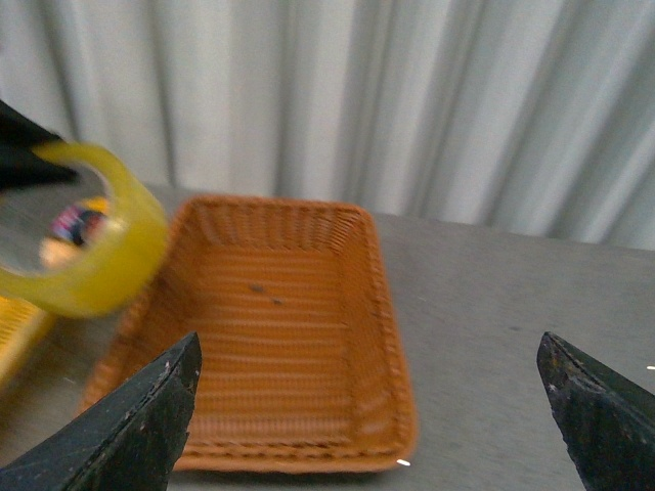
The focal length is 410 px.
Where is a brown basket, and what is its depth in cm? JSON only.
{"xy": [276, 280], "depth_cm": 49.5}
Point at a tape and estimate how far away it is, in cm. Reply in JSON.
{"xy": [94, 283], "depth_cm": 24.4}
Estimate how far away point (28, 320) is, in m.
0.347
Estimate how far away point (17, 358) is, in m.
0.340
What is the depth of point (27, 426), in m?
0.333
